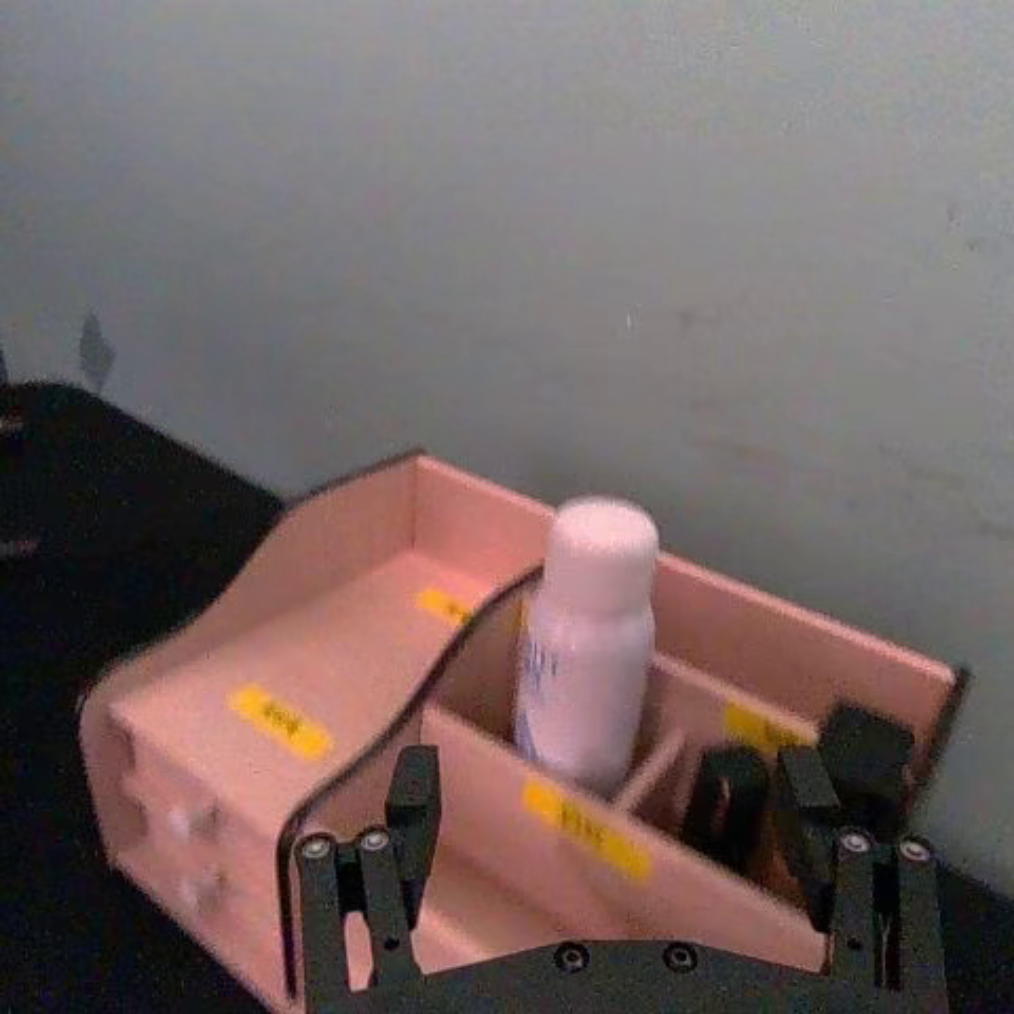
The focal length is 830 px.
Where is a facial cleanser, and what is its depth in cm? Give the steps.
Pixel: (584, 643)
Edges: (565, 776), (611, 499)
Size in pixels = √((611 − 565)² + (776 − 499)²) = 281 px
Physical size ≈ 9.8 cm
Depth = focal length × physical size / size in pixels = 830 × 9.8 / 281 = 28.9 cm
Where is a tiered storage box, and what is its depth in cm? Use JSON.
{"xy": [193, 719], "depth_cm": 31.8}
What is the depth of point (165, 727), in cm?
31.3
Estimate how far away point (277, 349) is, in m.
0.61
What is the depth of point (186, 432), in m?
0.73
